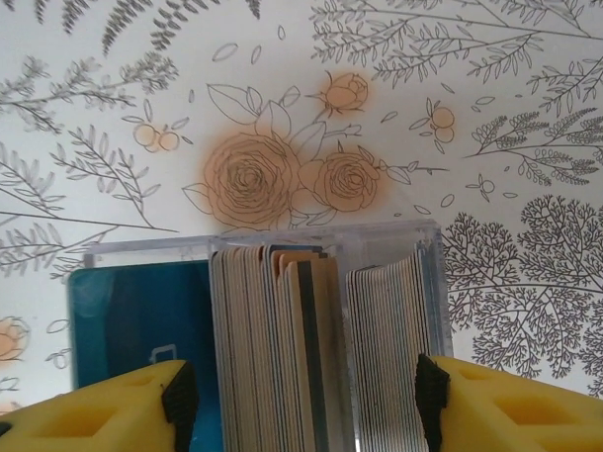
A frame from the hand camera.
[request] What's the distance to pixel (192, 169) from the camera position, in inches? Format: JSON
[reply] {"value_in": 6.4}
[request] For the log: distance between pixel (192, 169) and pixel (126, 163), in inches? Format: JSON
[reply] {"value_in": 1.1}
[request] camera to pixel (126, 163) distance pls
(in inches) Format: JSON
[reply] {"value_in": 6.3}
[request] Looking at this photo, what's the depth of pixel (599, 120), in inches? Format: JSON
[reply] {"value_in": 7.0}
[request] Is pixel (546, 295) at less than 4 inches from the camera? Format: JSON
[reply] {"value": false}
